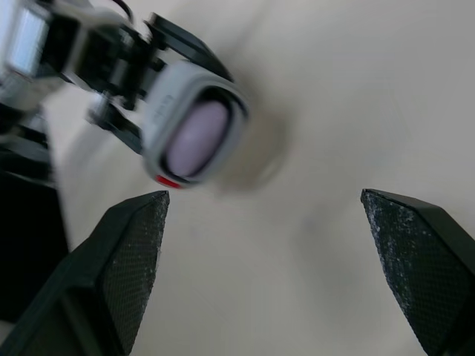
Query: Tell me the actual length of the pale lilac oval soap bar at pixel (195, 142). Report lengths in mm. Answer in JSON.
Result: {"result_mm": 49}
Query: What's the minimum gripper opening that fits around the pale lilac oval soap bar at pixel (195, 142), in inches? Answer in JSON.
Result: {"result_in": 0.9}
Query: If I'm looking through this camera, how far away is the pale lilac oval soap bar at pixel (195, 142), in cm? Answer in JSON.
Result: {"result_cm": 16.4}
